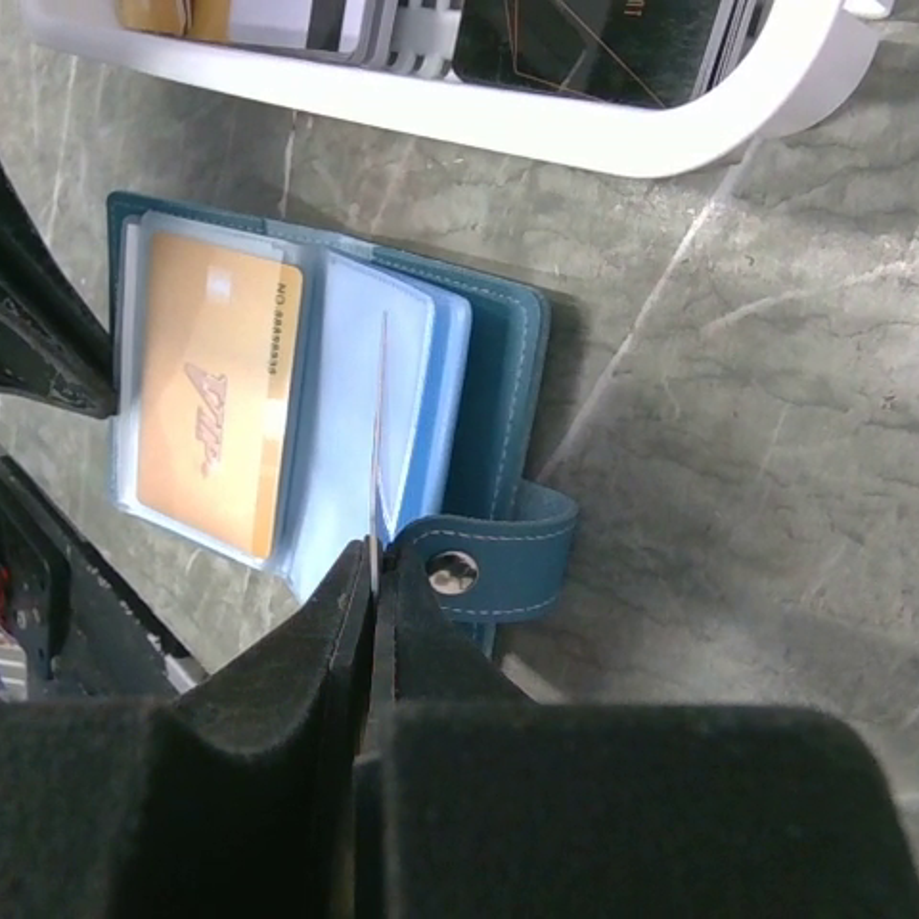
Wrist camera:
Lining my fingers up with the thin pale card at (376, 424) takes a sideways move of 0.3 cm to the left.
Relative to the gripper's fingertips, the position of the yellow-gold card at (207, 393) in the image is higher.
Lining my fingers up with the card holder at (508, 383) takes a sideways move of 2.5 cm to the right.
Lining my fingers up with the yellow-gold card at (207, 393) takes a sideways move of 5.4 cm to the left.
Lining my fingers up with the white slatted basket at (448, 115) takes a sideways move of 1.1 cm to the right.
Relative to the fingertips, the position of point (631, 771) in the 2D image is lower.
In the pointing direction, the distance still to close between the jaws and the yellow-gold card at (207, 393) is 8.7 cm.
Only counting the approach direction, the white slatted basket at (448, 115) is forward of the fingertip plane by 4.4 cm.
